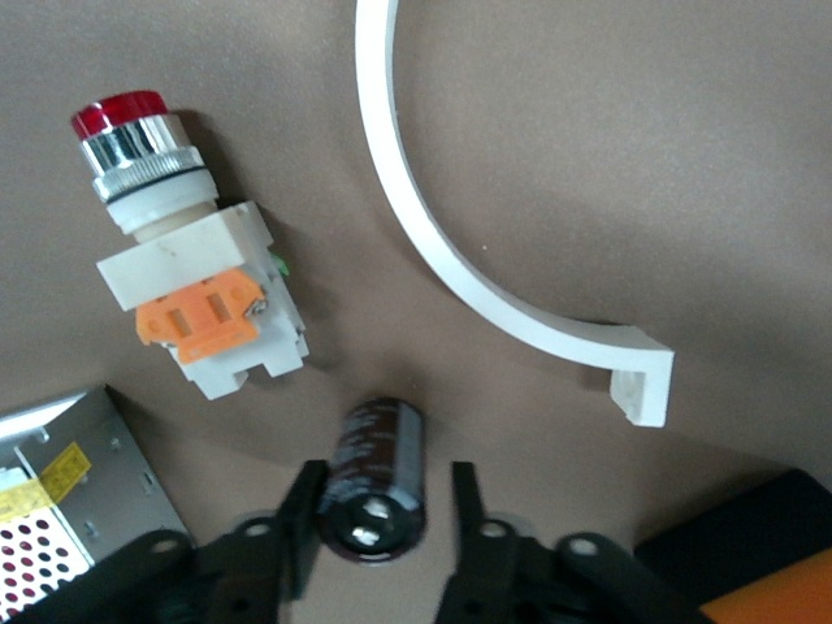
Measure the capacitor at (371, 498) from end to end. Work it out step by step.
Actual span ≈ 4.8 cm
Opposite edges: (368, 402), (373, 563)
Apparent span = sqrt((373 - 368)^2 + (563 - 402)^2) = 161 px
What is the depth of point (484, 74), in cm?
13.6
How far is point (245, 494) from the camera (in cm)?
18.2
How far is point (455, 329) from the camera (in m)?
0.161
